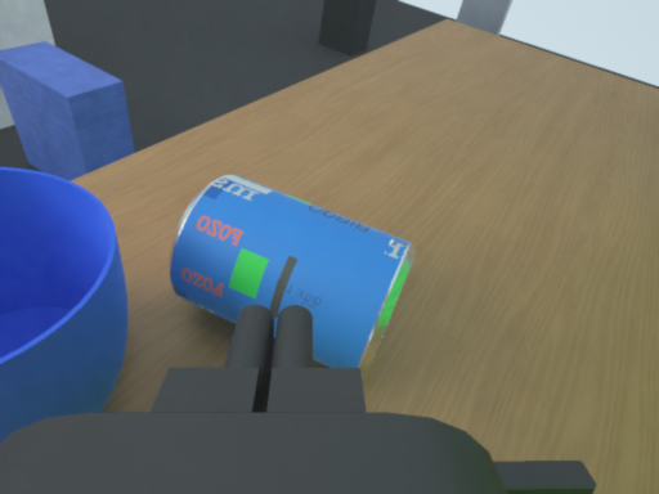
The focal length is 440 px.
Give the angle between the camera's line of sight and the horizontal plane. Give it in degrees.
42 degrees

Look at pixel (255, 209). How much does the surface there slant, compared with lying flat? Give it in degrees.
8 degrees

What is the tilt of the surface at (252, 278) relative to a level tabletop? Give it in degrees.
58 degrees

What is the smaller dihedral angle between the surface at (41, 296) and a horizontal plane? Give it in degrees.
72 degrees

